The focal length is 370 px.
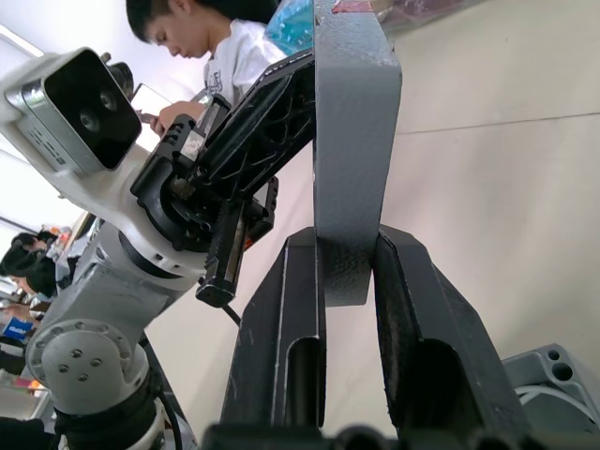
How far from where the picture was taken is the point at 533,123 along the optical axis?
25.8 cm

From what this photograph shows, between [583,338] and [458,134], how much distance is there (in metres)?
0.186

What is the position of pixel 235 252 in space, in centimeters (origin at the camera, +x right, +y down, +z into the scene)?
(-2.4, 1.1, 13.7)

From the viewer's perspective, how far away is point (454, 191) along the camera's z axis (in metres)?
0.283

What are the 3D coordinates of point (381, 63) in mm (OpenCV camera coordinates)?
(16, -31, 71)

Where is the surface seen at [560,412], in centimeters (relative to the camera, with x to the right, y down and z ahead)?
(11.0, 8.0, 15.3)

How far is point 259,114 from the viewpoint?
0.120 metres

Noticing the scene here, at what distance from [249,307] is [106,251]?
0.435ft

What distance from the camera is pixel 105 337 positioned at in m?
0.189

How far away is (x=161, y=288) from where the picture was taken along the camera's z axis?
0.185 metres

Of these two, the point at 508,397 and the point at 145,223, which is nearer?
the point at 508,397

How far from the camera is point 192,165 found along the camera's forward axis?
6.00 inches

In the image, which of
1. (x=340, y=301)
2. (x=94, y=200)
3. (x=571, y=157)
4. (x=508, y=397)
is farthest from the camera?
(x=571, y=157)

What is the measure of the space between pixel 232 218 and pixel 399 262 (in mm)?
86

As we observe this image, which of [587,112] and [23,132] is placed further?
[587,112]

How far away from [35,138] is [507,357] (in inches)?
9.77

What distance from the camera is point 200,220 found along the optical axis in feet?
0.530

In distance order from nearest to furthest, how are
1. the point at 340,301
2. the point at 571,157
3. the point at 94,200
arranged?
the point at 340,301
the point at 94,200
the point at 571,157

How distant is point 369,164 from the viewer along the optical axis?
7.8 cm

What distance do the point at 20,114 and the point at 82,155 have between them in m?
0.024

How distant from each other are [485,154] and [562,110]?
2.17 inches

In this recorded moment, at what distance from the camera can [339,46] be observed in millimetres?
77

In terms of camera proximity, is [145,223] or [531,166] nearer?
[145,223]
